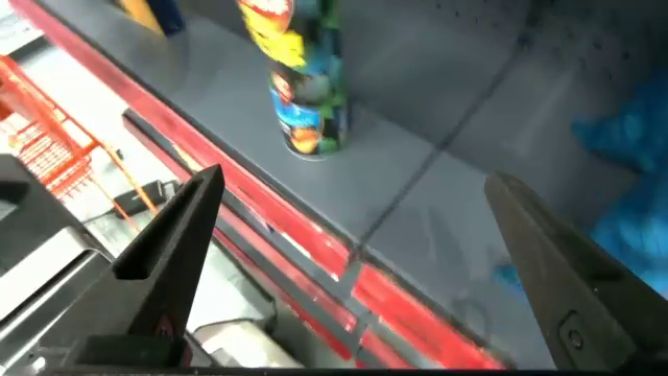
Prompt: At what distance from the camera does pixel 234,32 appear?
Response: 17.6 in

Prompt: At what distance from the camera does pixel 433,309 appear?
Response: 10.4 in

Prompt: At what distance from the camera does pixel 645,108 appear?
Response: 10.8 in

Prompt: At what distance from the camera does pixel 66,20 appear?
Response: 19.4 in

